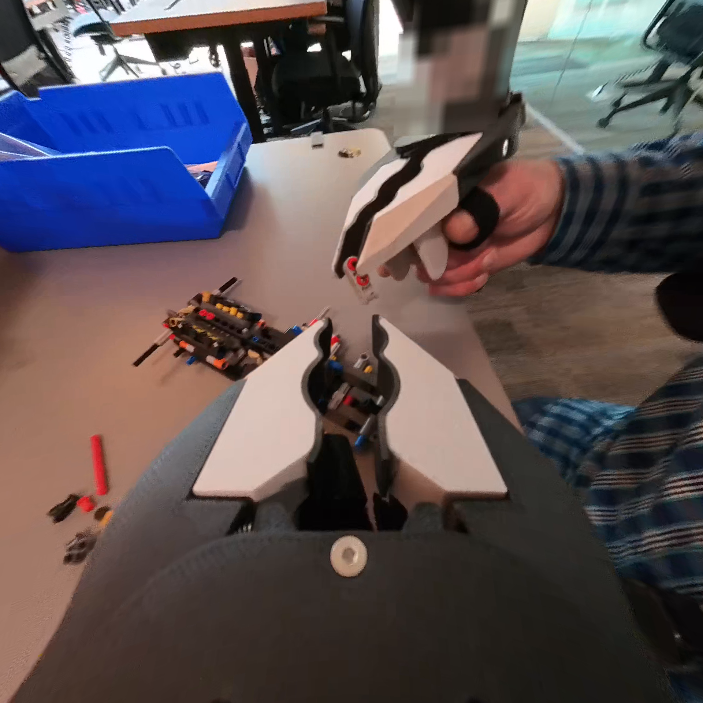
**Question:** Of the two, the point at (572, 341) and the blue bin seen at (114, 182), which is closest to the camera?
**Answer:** the blue bin seen at (114, 182)

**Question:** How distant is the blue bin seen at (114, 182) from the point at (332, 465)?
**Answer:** approximately 0.337 m

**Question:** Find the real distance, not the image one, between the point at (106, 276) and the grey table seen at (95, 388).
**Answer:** approximately 0.150 m

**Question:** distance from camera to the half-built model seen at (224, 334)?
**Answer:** approximately 0.240 m

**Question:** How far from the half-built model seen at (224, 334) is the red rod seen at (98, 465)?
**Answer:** approximately 0.124 m

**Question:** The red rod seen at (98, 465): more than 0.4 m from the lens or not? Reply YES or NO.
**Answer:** NO

